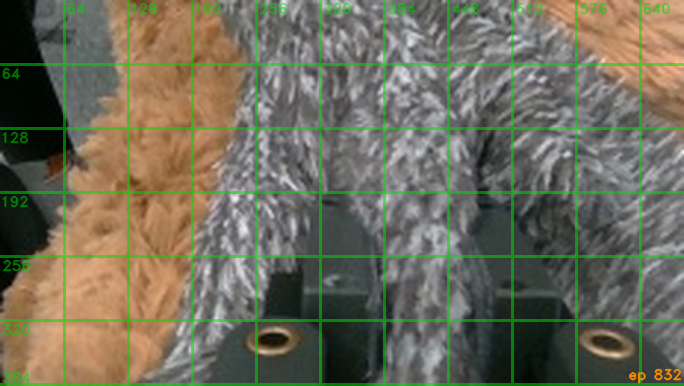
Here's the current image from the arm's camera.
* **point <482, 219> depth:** 94 mm.
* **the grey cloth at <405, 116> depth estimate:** 101 mm.
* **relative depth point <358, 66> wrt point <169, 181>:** -44 mm.
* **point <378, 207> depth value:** 92 mm.
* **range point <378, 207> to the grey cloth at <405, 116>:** 17 mm.
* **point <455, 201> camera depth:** 91 mm.
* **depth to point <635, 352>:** 68 mm.
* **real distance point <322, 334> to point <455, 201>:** 28 mm.
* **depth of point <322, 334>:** 76 mm.
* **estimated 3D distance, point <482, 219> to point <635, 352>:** 30 mm.
